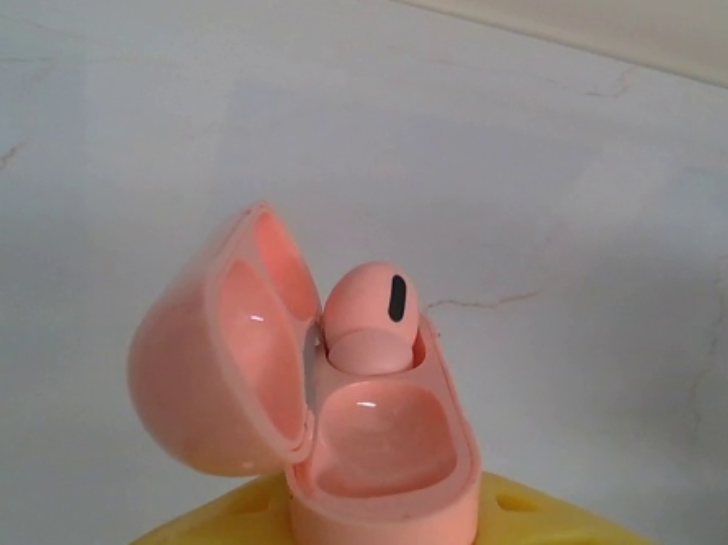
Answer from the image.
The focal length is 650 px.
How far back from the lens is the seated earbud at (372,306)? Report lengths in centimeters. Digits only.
9.3
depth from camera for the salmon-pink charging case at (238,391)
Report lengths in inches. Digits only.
2.5
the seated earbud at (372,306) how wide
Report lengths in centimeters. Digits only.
1.4
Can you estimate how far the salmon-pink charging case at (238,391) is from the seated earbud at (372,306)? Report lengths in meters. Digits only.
0.032
